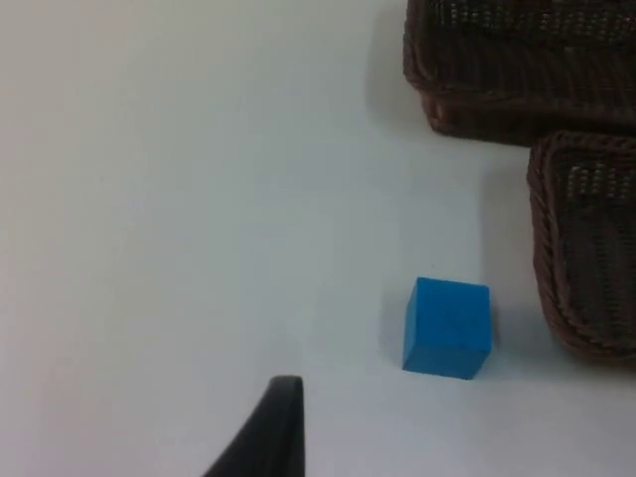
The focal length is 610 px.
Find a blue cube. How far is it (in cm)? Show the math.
Position in the image: (449, 328)
Opposite edges: (443, 375), (455, 282)
Span in the image = √((455 − 443)² + (375 − 282)²) = 94 px
Physical span ≈ 6.4 cm
Depth = focal length × physical span ÷ span in the image = 610 × 6.4 ÷ 94 = 41.5 cm
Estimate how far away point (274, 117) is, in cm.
55.6
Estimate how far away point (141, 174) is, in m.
0.510
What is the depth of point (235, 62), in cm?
59.6
